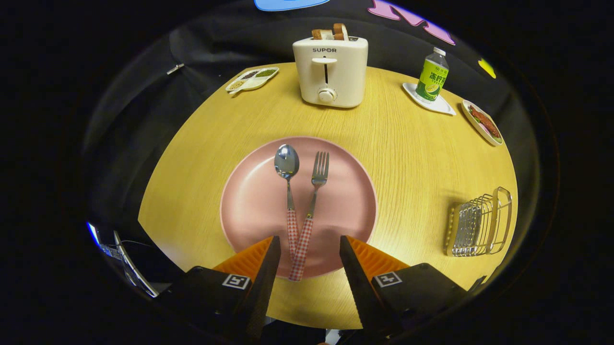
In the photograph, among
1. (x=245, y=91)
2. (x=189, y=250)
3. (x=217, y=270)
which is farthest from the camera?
(x=245, y=91)

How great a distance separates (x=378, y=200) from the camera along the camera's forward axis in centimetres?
20.4

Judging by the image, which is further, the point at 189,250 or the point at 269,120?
the point at 269,120

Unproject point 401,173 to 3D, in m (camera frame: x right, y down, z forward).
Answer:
(0.141, -0.010, 0.216)

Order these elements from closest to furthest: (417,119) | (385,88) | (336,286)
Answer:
(336,286)
(417,119)
(385,88)

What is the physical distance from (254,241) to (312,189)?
0.114m

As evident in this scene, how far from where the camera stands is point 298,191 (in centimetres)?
21.6

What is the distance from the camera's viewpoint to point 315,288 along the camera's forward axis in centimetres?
16.0

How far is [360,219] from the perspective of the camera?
0.604ft

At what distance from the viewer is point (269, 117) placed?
0.994 feet

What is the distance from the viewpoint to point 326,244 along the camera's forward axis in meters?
0.180

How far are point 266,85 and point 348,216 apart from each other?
18.12 inches

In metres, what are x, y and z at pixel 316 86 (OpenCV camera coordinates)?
(0.011, -0.198, 0.243)

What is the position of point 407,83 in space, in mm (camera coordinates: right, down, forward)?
(284, -322, 310)

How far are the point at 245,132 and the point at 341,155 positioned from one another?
0.668 ft

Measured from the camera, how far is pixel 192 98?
1.802 ft

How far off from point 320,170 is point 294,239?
0.372 ft

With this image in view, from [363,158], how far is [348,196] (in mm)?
78

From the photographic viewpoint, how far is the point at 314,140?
0.757 feet

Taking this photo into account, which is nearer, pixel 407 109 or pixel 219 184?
pixel 219 184

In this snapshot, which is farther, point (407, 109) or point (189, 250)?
point (407, 109)

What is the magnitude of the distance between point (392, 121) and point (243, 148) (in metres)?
0.296

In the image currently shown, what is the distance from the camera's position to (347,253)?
115 millimetres
